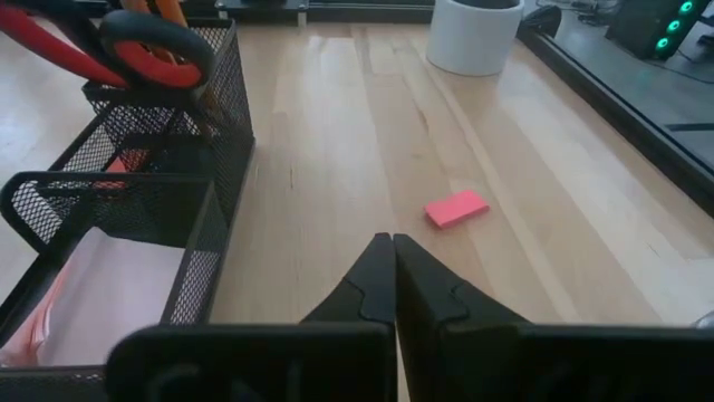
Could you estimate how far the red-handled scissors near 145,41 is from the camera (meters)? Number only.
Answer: 0.127
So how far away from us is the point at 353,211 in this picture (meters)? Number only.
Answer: 0.260
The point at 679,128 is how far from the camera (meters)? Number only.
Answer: 1.984
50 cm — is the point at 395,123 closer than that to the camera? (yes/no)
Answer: yes
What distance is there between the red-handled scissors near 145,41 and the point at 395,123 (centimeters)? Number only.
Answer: 24.5
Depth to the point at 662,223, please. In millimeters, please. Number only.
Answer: 266
